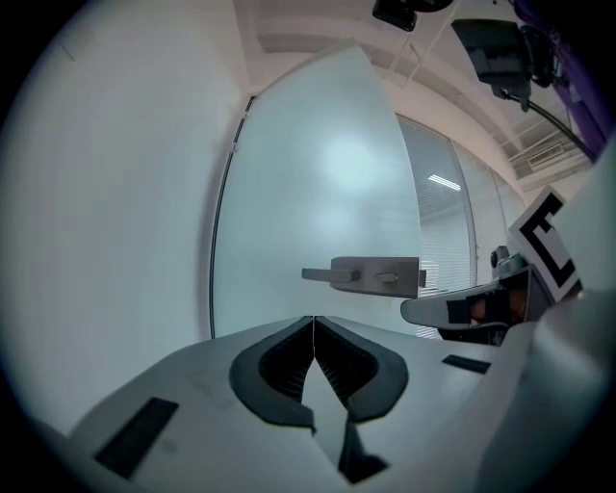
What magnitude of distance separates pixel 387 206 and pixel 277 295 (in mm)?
836

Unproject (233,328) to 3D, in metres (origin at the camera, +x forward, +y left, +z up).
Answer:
(0.619, 0.386, -0.416)

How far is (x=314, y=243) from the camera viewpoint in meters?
0.755

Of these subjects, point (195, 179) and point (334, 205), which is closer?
point (195, 179)

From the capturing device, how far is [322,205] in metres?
0.785

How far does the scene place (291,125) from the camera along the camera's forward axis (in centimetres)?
82.5

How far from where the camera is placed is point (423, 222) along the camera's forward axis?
89.4 cm

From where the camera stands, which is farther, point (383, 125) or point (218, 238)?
point (383, 125)

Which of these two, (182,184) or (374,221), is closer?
(182,184)

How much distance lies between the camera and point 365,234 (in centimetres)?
80.7

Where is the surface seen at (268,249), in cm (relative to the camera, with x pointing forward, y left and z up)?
(70.0, 21.0, -2.1)

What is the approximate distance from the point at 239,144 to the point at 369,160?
2.841 ft

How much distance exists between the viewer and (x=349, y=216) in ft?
2.628

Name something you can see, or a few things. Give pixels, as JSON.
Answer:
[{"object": "handle", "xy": [327, 275]}]

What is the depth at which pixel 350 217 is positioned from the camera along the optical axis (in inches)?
31.52

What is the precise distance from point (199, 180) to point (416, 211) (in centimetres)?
132.4

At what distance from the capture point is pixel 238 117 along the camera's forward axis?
2.581 feet

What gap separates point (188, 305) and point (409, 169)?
162.2 cm
